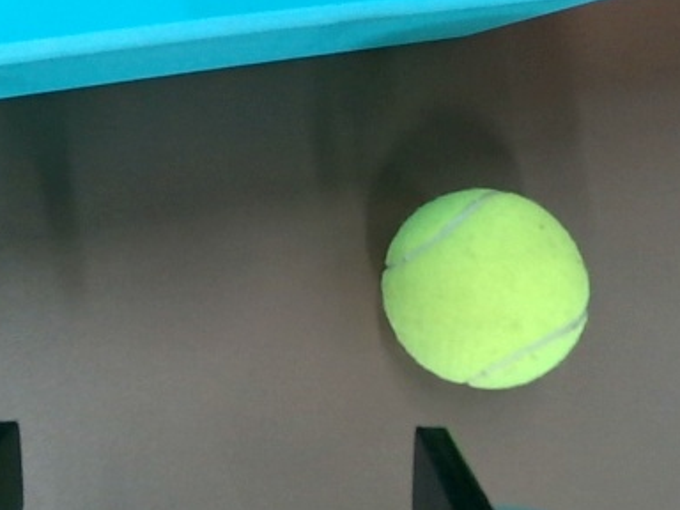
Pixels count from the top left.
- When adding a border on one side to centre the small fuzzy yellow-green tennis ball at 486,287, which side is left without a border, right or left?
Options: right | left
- left
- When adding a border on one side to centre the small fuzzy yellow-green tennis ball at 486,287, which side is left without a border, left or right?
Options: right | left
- left
